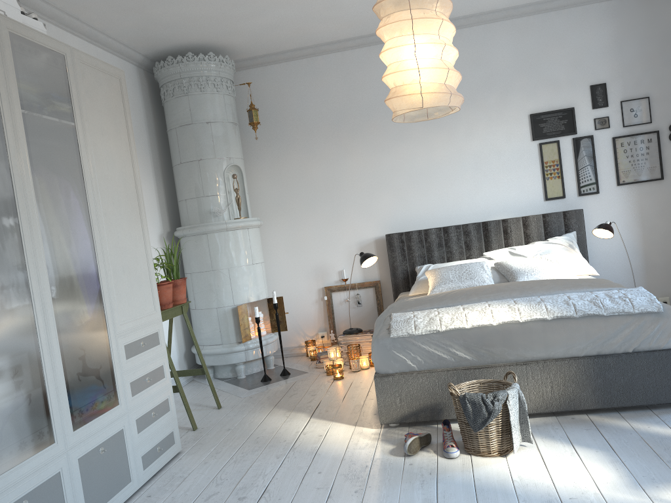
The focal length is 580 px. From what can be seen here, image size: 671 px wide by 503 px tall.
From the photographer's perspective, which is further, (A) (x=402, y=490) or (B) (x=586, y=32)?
(B) (x=586, y=32)

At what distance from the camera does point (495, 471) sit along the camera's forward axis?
257cm

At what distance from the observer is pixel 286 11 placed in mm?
4359

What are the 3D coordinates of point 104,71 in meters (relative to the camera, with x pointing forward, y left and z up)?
(3.02, 1.20, 0.99)

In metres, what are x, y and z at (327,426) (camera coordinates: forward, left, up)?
(3.44, 0.05, -0.97)

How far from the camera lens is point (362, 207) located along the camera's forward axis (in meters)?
5.37

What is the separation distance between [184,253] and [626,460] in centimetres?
369

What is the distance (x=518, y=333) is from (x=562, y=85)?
287 cm

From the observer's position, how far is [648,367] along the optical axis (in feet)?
9.78

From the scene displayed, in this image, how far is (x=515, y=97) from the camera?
5065mm

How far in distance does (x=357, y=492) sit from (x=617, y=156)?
3.85 m

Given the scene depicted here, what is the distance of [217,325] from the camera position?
4884mm

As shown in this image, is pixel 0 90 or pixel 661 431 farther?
pixel 661 431

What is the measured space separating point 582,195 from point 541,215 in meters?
0.43

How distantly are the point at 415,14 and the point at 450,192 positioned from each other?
118 inches

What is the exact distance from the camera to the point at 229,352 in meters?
4.86

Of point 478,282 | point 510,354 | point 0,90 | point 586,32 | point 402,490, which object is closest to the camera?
point 0,90

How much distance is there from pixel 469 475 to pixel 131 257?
1993 millimetres

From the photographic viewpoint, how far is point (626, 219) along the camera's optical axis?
499 cm

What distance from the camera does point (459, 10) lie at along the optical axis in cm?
483

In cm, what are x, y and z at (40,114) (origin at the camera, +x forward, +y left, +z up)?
(366, 185, 93)

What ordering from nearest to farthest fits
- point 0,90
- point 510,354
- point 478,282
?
point 0,90
point 510,354
point 478,282

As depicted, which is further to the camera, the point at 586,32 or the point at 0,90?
the point at 586,32
